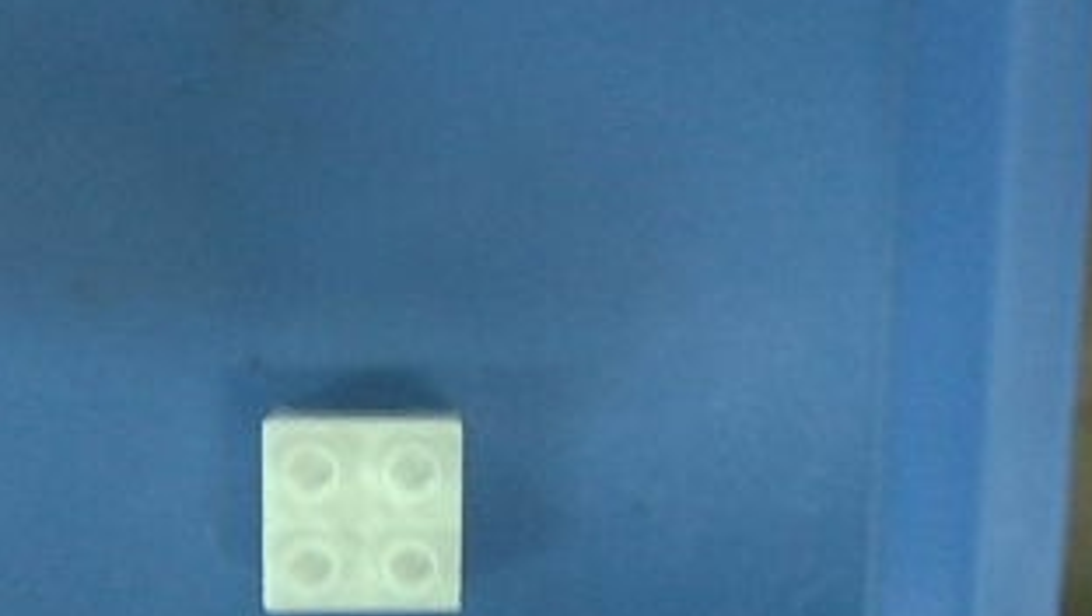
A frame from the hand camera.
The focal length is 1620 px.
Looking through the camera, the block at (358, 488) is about 26 cm away.
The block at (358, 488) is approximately 3 cm in width.
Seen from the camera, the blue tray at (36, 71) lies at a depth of 27 cm.
